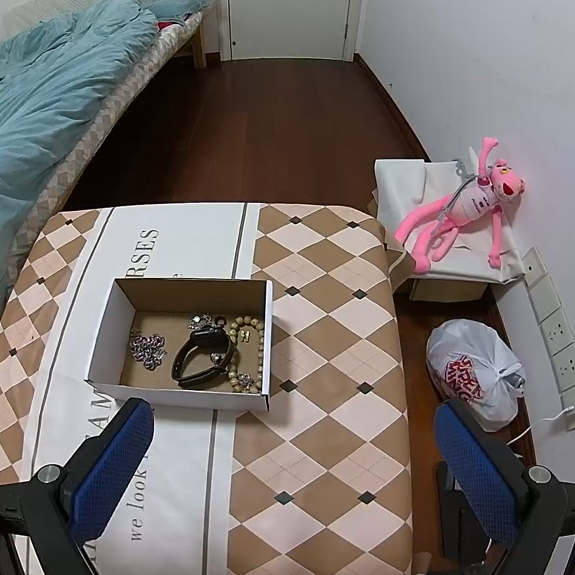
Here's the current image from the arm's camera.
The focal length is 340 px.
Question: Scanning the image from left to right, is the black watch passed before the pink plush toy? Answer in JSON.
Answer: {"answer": "yes"}

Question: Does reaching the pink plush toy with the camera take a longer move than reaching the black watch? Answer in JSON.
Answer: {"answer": "yes"}

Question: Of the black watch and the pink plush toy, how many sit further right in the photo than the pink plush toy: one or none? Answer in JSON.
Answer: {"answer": "none"}

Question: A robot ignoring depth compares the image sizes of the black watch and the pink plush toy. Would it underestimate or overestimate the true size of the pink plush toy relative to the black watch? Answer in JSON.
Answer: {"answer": "underestimate"}

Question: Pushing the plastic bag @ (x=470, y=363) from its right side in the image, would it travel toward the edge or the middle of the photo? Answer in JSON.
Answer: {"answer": "the middle"}

